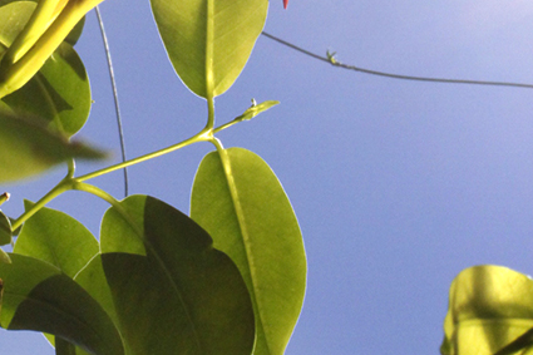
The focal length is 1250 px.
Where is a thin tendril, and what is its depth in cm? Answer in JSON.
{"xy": [114, 95], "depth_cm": 29.3}
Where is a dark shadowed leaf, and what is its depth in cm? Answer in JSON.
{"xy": [177, 302], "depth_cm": 22.8}
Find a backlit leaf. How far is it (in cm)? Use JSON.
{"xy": [256, 241], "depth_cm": 24.2}
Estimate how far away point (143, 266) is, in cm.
23.6
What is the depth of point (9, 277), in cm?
24.6
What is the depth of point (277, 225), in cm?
24.3
